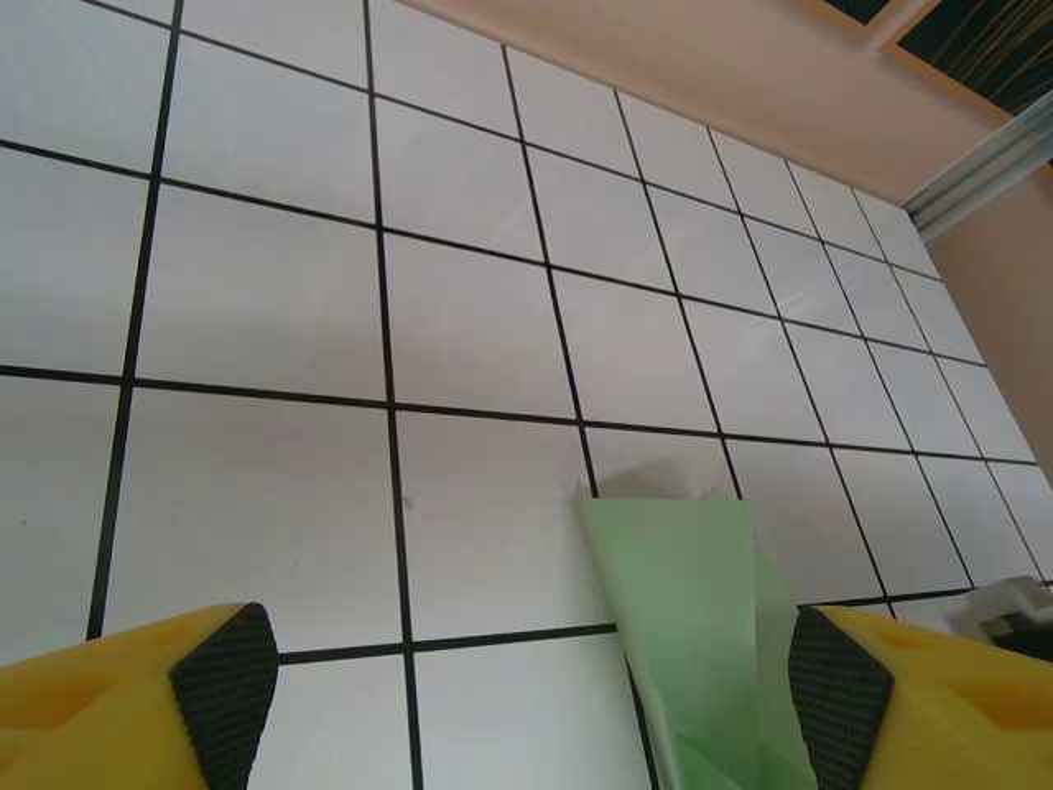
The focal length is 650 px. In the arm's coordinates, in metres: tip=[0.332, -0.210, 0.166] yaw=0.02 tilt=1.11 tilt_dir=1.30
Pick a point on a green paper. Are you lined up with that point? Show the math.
Green paper: pixel (703, 609)
Where the gripper would land if lowered straight down: (289, 733)
Gap right in the picture ≈ 0.183 m
Gap up in the picture ≈ 0.062 m
Picture right, in the arm's axes = (cos(yaw), sin(yaw)) = (cos(0.02), sin(0.02)) = (1.000, 0.020)
Picture up, in the arm's axes = (-sin(yaw), cos(yaw)) = (-0.020, 1.000)
Move = gap right × picture right + gap up × picture up = 0.183 × (1.000, 0.020) + 0.062 × (-0.020, 1.000) = (0.182, 0.066) m
New position = tip + move = (0.332, -0.210) + (0.182, 0.066) = (0.514, -0.144) m
Length of the move = √(0.182² + 0.066²) = 0.194 m
Lined up (within 0.02 m)? 0.194 ≥ 0.02, so no
